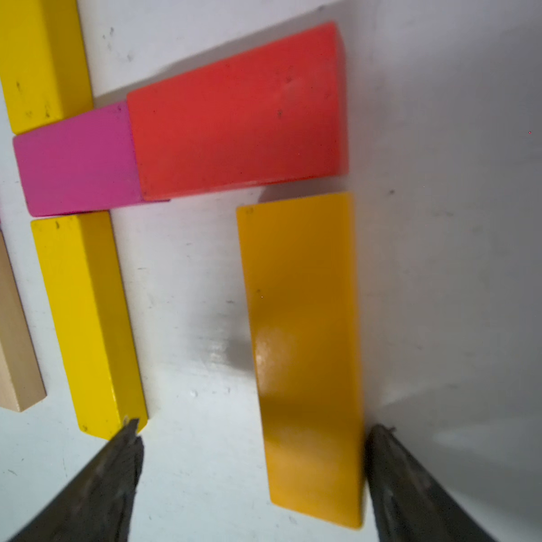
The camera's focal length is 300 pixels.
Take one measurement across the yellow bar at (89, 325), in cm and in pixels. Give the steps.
Actual size ≈ 3.2 cm
Endpoints: (57, 332), (128, 317)
Size in the image = √((128 − 57)² + (332 − 317)²) = 73 px
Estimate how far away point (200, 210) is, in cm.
10.3
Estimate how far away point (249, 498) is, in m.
0.12
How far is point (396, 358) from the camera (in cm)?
8.7
